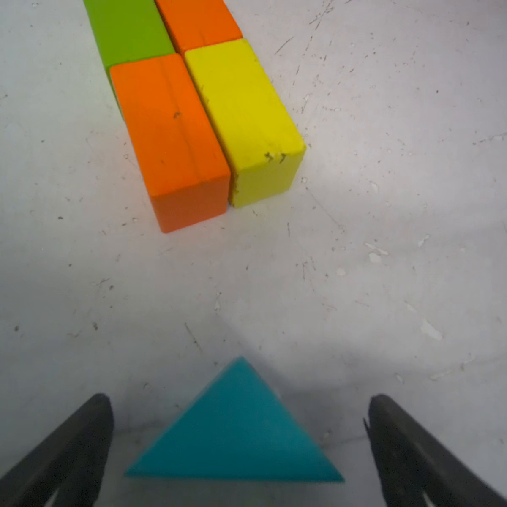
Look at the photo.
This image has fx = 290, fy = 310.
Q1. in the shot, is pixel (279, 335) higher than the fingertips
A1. Yes.

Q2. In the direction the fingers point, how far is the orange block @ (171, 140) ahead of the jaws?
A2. Around 48 mm forward.

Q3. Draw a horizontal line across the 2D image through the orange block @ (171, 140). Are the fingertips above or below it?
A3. In the 2D image, the fingertips are below the orange block @ (171, 140).

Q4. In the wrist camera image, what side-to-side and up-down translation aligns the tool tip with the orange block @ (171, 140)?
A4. Approximately 26 mm to the left and 74 mm up.

